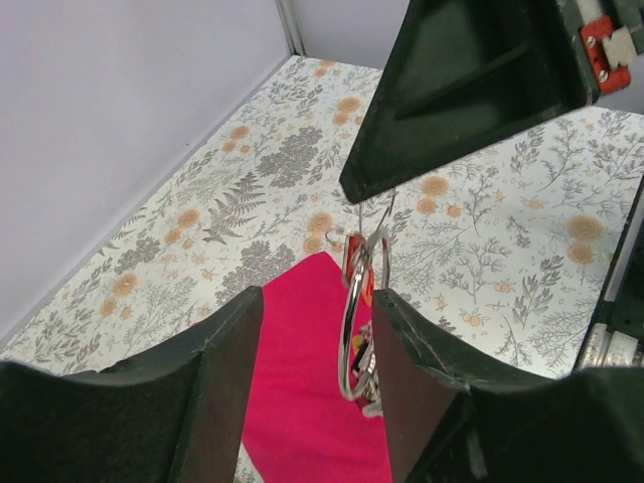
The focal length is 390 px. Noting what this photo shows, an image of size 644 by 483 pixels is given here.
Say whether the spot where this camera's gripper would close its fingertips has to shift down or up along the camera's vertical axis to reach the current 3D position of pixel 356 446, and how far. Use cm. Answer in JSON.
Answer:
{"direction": "down", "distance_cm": 18.5}

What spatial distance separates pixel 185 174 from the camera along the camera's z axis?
0.738m

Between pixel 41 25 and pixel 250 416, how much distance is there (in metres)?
0.587

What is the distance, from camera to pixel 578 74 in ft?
0.363

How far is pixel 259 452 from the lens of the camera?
1.387ft

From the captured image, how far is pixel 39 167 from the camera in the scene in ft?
1.930

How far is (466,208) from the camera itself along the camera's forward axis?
1.819 feet

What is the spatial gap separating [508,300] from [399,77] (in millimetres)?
401

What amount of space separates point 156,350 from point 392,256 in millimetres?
473

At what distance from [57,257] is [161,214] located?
18.4 centimetres

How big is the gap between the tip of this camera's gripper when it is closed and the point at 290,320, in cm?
35.9

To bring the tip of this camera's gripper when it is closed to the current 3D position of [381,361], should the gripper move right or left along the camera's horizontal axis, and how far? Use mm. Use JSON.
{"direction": "right", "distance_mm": 22}

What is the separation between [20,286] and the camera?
2.057 ft

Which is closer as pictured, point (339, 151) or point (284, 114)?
point (339, 151)

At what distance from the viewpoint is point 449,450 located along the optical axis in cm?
6.2

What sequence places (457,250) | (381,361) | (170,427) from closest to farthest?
(170,427), (381,361), (457,250)

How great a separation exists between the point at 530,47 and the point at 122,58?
68.7 cm

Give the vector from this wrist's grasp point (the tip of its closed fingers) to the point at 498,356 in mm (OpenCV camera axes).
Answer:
(199, 105, 286)

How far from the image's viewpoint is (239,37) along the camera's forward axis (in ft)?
2.617

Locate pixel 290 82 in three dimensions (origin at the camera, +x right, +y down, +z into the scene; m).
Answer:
(-0.073, -0.352, 0.833)

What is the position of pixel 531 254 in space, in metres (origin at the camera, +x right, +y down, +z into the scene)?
(0.263, 0.009, 0.494)

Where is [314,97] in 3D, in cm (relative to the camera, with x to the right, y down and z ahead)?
(-2.0, -30.0, 78.3)

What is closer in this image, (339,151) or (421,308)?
(421,308)

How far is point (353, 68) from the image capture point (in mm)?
806

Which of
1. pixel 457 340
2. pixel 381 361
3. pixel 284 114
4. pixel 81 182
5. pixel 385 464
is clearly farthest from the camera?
pixel 284 114

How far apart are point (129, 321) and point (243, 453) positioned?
271 mm
